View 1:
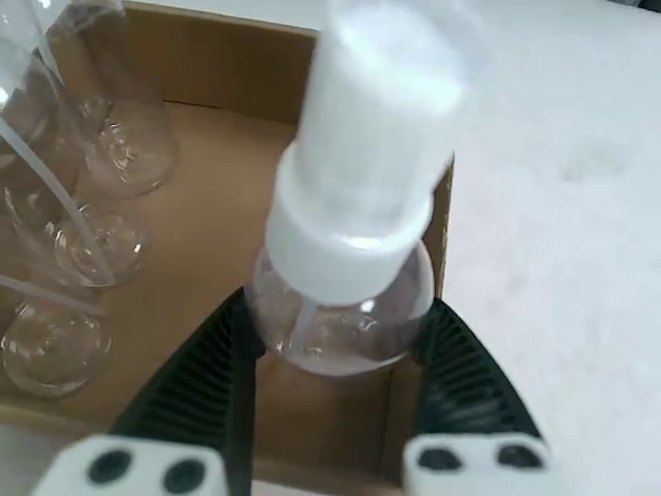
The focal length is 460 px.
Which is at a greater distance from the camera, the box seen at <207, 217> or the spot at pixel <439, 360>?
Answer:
box seen at <207, 217>
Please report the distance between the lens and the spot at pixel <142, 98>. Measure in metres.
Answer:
0.223
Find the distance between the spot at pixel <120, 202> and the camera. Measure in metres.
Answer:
0.203
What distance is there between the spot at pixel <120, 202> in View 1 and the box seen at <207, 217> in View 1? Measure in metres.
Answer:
0.037
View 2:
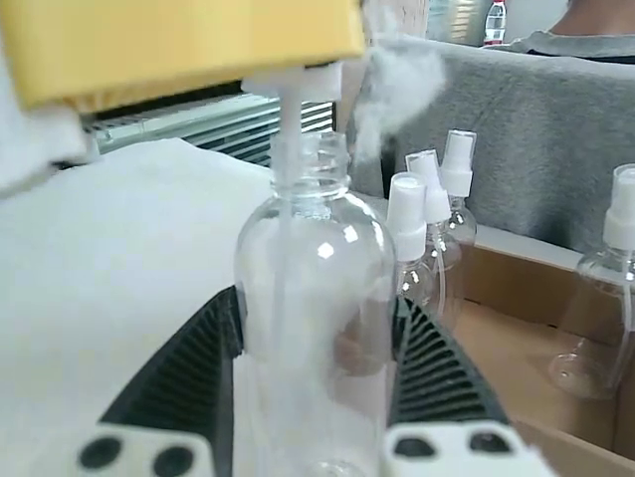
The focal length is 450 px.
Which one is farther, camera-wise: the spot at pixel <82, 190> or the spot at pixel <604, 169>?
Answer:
spot at pixel <82, 190>
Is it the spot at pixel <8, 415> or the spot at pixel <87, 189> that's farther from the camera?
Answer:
spot at pixel <87, 189>
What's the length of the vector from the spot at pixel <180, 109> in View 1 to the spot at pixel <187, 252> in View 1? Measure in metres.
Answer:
0.077
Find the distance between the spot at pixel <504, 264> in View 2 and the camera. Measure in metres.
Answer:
0.338
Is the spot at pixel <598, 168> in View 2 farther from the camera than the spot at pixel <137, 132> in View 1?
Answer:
yes
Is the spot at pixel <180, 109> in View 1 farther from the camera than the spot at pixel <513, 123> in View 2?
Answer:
no
